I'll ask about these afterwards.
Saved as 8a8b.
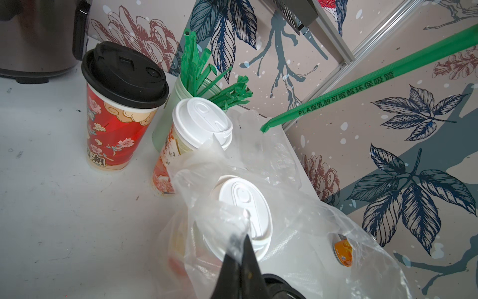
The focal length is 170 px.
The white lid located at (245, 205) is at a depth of 17.7 cm.
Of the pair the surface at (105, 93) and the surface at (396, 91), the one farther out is the surface at (396, 91).
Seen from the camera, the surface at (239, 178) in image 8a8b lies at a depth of 19.3 cm.
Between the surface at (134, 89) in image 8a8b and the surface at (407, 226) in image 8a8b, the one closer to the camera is the surface at (134, 89) in image 8a8b.
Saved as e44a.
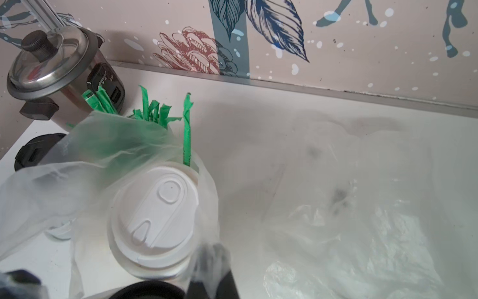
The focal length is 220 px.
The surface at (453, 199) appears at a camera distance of 40.5 cm.
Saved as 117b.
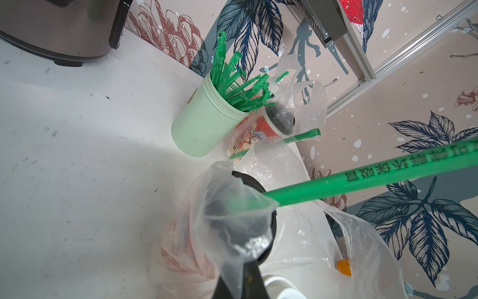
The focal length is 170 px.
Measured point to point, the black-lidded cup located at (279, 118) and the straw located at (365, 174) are 28.5 cm apart.
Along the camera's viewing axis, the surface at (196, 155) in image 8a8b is 20.4 cm out.
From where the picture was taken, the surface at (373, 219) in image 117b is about 63.1 cm away.
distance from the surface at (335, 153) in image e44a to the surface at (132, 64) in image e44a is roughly 64.6 cm
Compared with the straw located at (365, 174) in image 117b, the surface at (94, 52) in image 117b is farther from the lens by 20.6 cm.
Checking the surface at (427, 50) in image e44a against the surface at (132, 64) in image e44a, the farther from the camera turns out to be the surface at (132, 64) in image e44a.
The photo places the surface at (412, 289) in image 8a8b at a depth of 49.3 cm.
